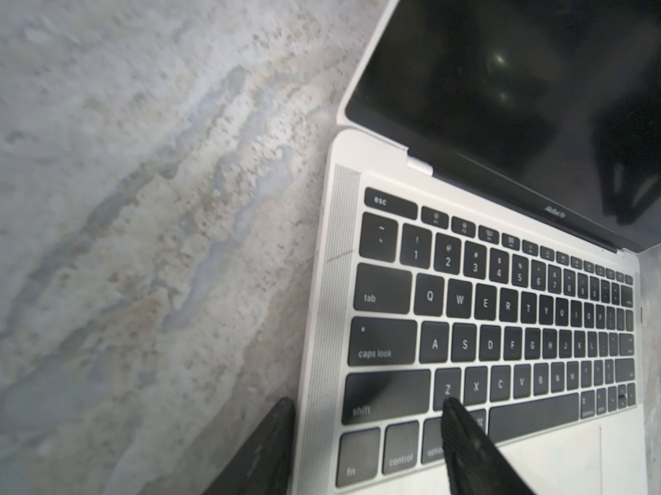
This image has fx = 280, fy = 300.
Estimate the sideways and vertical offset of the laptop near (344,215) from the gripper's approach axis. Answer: left 1.0 cm, up 5.3 cm
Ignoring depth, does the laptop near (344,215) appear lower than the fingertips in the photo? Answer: no
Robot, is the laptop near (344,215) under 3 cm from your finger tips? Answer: no
